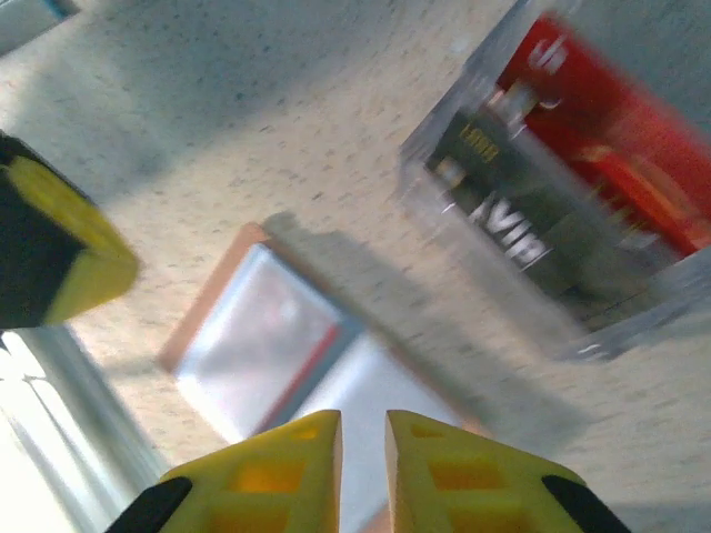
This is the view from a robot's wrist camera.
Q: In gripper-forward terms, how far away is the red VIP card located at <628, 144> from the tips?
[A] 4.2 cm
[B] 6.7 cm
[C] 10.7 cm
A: B
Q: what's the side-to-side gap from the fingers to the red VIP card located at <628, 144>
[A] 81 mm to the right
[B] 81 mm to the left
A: A
